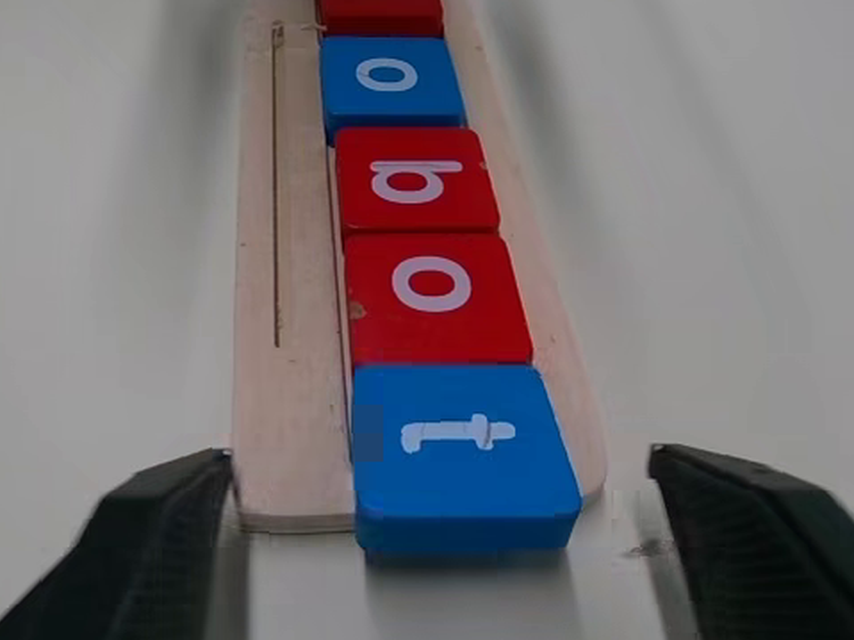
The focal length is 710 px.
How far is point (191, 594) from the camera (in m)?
0.084
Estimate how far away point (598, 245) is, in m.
0.153
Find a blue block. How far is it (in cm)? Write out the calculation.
Pixel: (451, 485)
Endpoints: (353, 461), (569, 461)
Size in pixels = 569 - 353 = 216 px
Physical size ≈ 3.1 cm
Distance = focal length · physical size / size in pixels = 710 · 3.1 / 216 = 10.2 cm
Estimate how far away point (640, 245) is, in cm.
15.4
